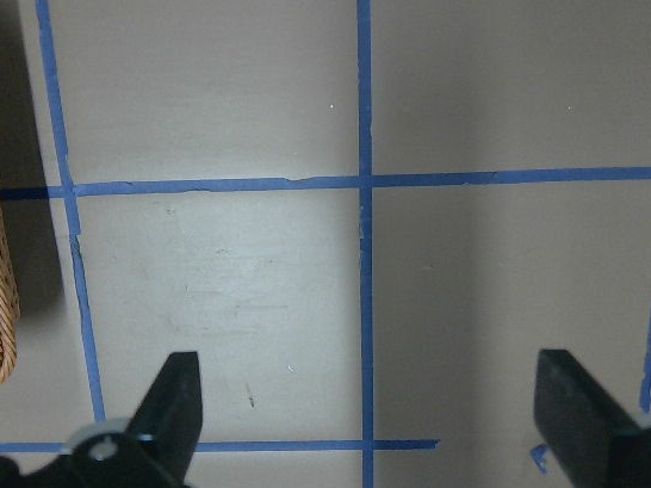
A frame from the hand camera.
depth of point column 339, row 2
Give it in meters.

Approx. 0.410 m.

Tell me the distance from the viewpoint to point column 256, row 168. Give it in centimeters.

Approx. 43.7 cm.

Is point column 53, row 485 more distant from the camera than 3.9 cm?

Yes.

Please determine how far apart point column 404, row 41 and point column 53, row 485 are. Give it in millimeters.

Approx. 390 mm.

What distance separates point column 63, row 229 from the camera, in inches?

Approx. 17.7 in.

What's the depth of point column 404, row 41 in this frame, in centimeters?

Approx. 41.5 cm.

